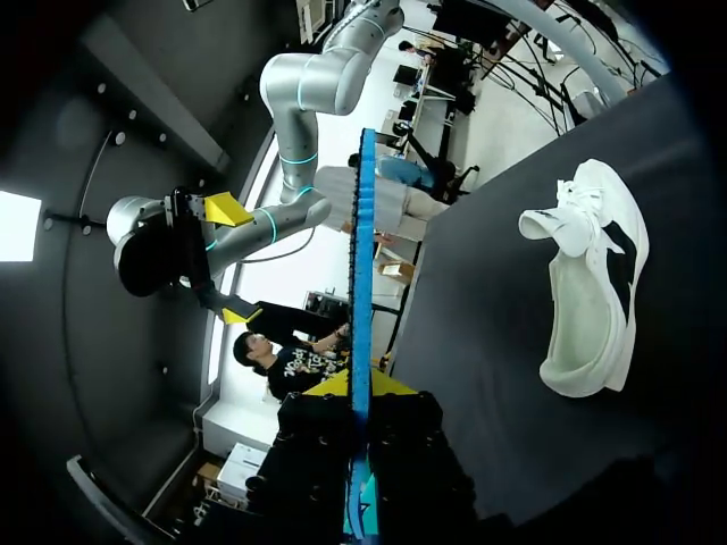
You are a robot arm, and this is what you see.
How far away does the spot at pixel <329, 333> sit from the point where this was shot?
7.7 feet, roughly.

What's the range from the camera to the spot at pixel <469, 206>?
2.1 feet from the camera.

How far does the spot at pixel <195, 344> lie from the point of view of this shot?
It's roughly 9.0 feet from the lens.

